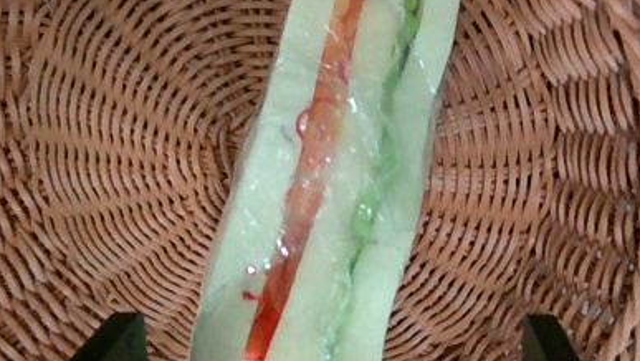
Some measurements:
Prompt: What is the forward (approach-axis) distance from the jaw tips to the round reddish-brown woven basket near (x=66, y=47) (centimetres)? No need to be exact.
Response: 11 centimetres

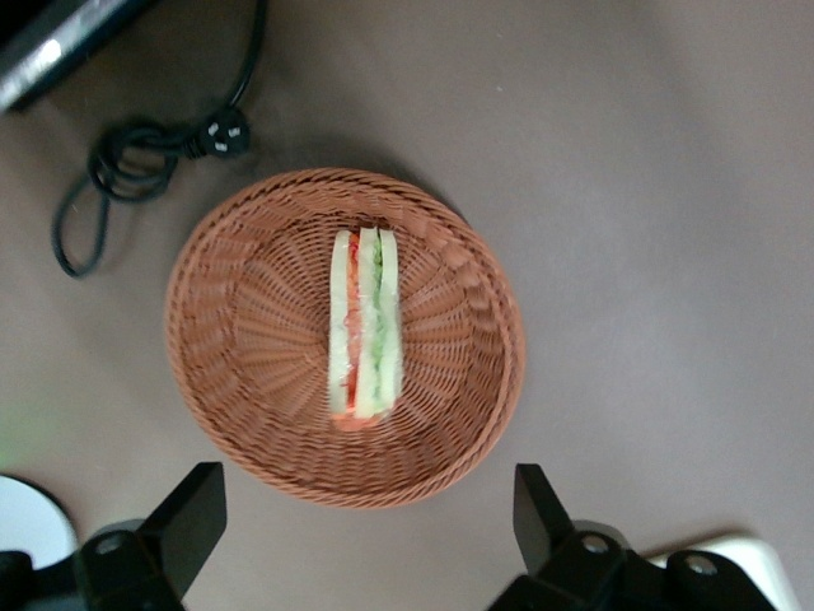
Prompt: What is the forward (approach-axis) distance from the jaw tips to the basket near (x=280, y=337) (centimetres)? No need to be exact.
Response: 28 centimetres

